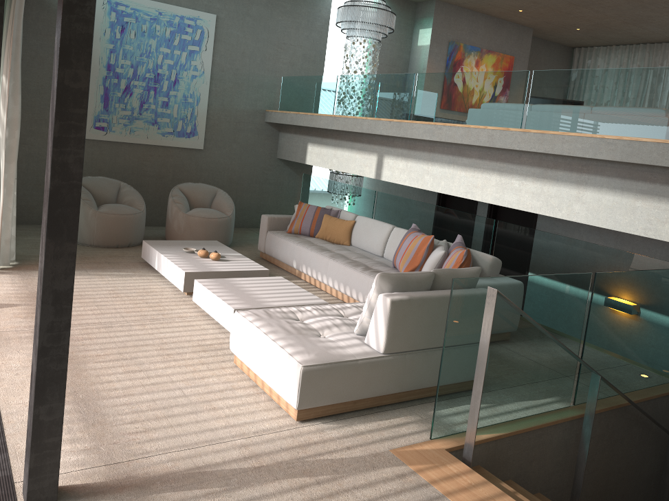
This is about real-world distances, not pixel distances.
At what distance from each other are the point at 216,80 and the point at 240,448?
7031 millimetres

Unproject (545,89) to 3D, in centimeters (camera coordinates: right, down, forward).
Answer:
(195, -149, 550)

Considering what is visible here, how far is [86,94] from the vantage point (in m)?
2.41

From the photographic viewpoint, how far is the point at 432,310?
13.3ft

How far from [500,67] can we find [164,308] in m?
8.81

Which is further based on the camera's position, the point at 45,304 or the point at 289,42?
the point at 289,42

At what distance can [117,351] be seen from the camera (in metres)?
4.43

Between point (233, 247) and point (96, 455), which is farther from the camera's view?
point (233, 247)

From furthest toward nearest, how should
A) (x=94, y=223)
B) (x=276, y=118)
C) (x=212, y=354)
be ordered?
1. (x=276, y=118)
2. (x=94, y=223)
3. (x=212, y=354)

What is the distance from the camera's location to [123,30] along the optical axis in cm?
829

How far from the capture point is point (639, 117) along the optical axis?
4.77 metres

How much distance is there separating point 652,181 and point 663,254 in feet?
6.43

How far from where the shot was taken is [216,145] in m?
9.45

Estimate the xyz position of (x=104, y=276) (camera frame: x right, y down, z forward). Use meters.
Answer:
(-2.35, 0.26, 6.25)

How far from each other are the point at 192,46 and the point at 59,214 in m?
7.09

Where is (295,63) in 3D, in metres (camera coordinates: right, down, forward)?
(-0.64, -3.10, 9.86)

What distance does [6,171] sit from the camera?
592 cm

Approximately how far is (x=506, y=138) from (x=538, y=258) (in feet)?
4.68

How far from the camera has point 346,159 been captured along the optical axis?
27.4 feet

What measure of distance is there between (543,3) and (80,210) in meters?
7.92

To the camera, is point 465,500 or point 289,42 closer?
point 465,500

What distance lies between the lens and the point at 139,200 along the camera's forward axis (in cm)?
796

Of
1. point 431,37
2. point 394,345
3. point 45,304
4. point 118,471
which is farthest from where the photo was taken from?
point 431,37
